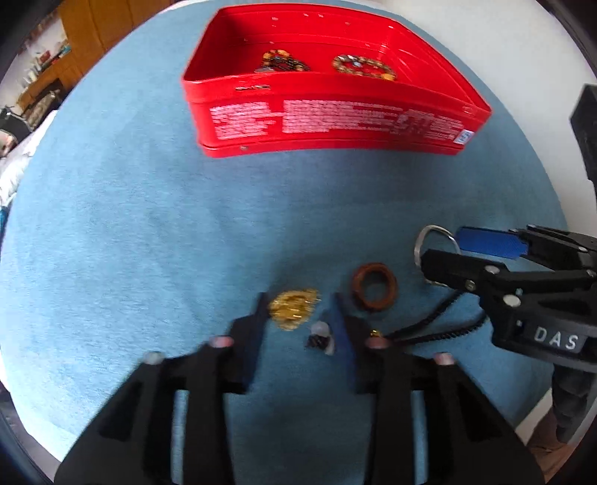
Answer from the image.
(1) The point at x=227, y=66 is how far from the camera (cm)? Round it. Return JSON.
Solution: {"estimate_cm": 18}
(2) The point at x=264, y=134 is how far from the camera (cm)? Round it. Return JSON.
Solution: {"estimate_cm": 12}
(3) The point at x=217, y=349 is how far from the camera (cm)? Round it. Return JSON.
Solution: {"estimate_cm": 7}
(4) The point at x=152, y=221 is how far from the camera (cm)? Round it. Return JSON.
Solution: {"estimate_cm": 12}
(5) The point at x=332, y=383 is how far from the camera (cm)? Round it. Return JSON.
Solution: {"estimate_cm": 10}
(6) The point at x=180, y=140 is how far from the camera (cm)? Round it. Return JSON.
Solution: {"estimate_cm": 14}
